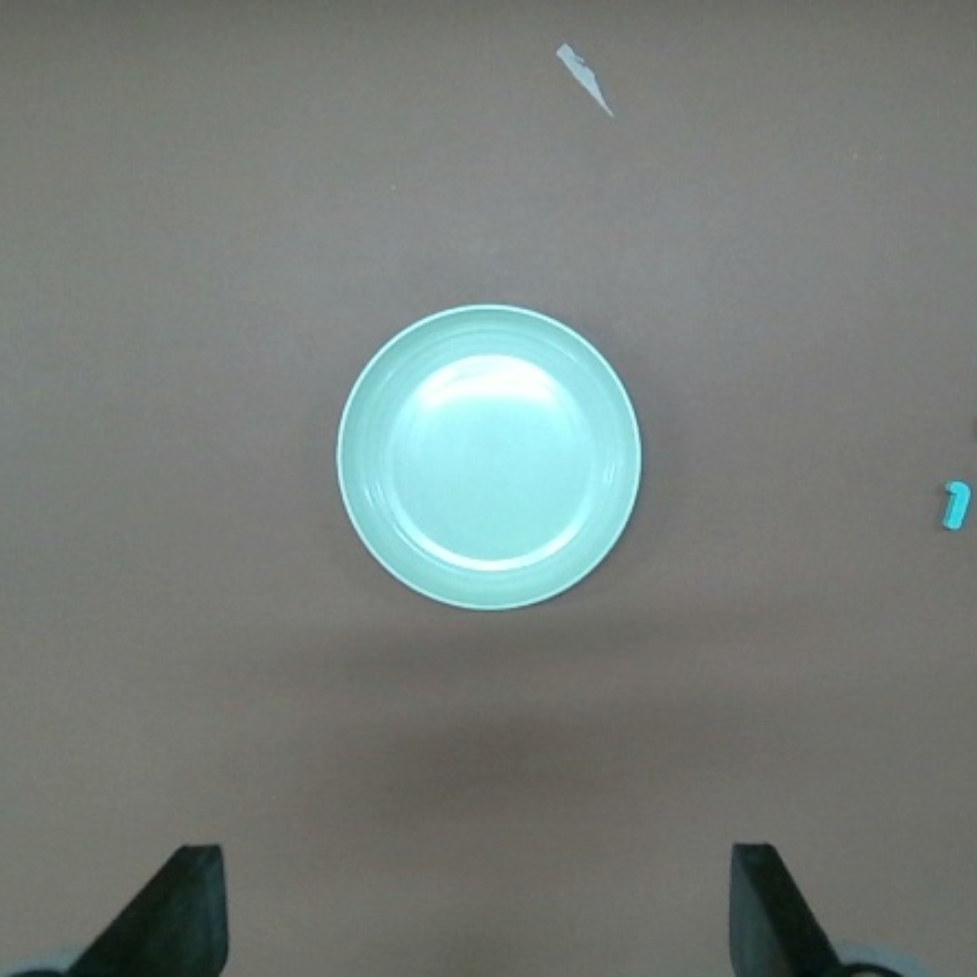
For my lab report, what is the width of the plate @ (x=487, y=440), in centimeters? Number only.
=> 19.6
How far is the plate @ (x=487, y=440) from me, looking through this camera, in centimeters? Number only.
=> 57.5
